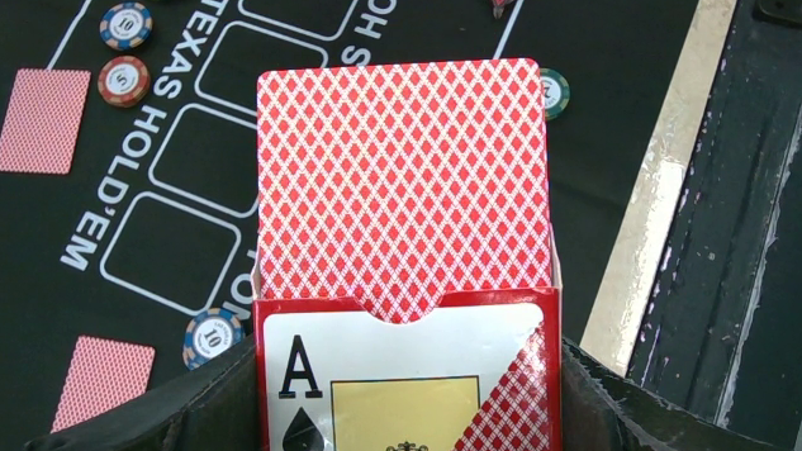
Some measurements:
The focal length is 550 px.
> Which side of the pink-backed card at (39, 133), right or left from the camera's view, is farther from the top card at (404, 171) for a hand to reach in? Answer in JSON.
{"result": "left"}
> If the camera focused exactly on the top card at (404, 171), would the pink-backed card at (39, 133) be blurred because it lies in front of the focus or behind the focus? Answer in JSON.
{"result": "behind the focus"}
> Turn the photo upside down with a half-turn. Is the top card at (404, 171) then to the left or right of the pink-backed card at (39, 133)? Answer in JSON.
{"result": "left"}
